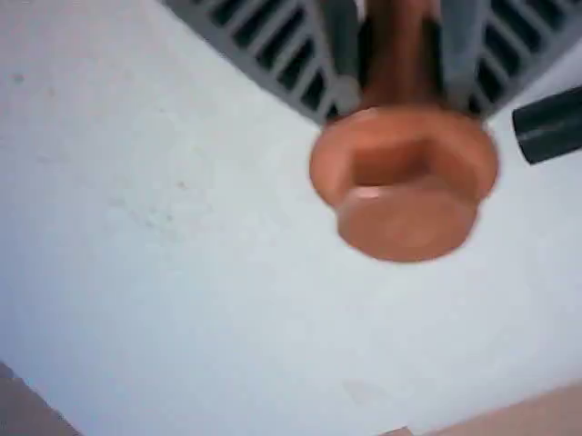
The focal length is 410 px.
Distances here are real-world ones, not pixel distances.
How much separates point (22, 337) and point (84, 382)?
3.9 cm

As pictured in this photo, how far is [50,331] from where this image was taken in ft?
0.686

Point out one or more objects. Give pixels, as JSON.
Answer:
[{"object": "bolt", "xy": [405, 183]}]

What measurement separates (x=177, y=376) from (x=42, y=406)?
62 mm

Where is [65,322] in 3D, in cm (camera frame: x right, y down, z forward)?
(-11.0, 5.6, 21.3)

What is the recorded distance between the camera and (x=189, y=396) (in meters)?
0.209

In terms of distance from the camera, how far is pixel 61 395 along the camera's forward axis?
0.644ft

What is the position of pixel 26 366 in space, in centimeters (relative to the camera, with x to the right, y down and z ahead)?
(-12.2, 7.4, 19.9)

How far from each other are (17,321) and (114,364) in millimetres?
53

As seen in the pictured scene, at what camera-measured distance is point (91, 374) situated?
0.204m

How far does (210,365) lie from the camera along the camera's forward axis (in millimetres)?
219

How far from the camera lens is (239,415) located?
210 millimetres

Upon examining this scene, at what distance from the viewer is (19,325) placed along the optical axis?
20.7 centimetres

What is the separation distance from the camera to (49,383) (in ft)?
0.648
